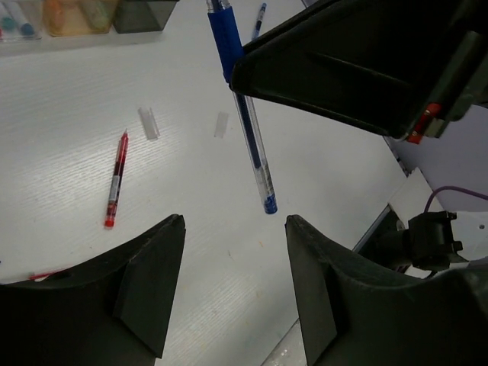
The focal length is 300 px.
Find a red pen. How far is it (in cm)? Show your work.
Location: (124, 140)
Edge pixels: (108, 227), (125, 131)
Apparent size = sqrt((125 - 108)**2 + (227 - 131)**2) = 97 px
Actual size ~ 11.8 cm
Distance from the camera = focal length * actual size / apparent size = 300 * 11.8 / 97 = 36.5 cm
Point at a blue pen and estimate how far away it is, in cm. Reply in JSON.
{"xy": [221, 13], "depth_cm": 11.9}
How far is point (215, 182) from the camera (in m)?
0.418
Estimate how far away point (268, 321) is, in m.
0.399
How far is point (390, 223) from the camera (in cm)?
60.3
